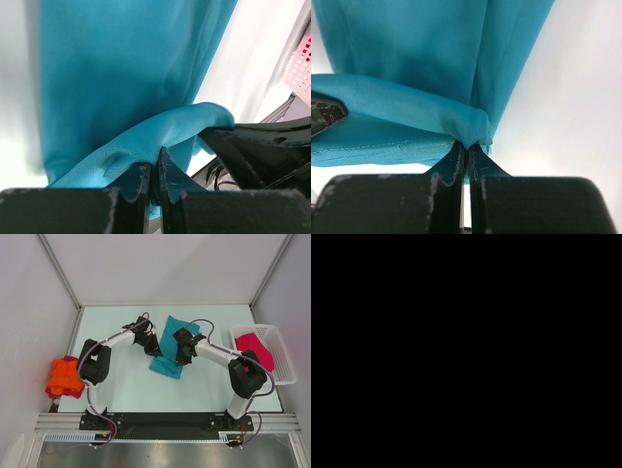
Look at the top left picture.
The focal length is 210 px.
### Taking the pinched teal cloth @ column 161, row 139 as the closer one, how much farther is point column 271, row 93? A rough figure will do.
Estimated 14 in.

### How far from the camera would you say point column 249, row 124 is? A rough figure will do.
Depth: 8 in.

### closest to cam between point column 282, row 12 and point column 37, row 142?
Point column 37, row 142 is in front.

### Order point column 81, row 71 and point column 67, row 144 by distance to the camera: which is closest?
point column 81, row 71

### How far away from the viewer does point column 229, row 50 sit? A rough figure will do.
Looks like 10 in.

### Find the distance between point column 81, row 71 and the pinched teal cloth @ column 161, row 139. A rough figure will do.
About 3 in, straight-line.

